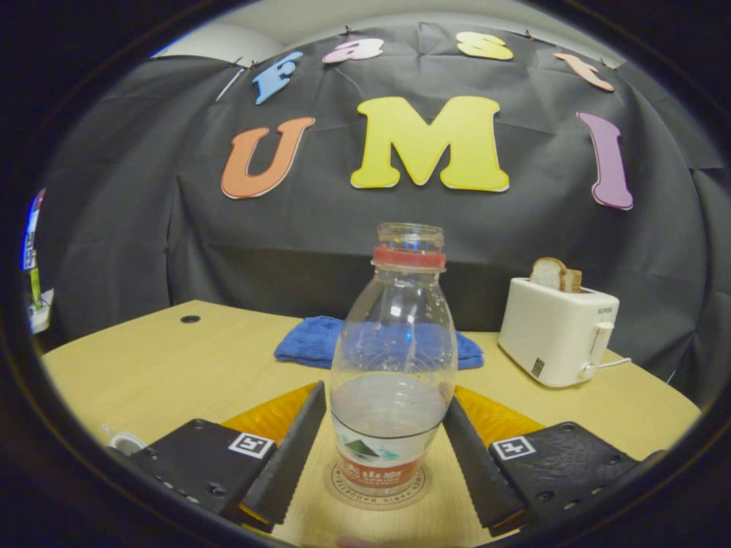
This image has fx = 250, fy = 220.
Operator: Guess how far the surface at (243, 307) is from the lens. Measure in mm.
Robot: approx. 721 millimeters
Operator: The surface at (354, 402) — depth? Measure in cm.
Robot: approx. 9.9 centimeters
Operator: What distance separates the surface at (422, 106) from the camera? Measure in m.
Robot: approx. 0.475 meters
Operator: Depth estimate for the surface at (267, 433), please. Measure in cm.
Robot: approx. 7.8 centimeters
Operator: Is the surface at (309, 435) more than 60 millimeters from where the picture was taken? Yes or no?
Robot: yes
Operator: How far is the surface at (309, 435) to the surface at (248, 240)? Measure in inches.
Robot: approx. 27.1 inches
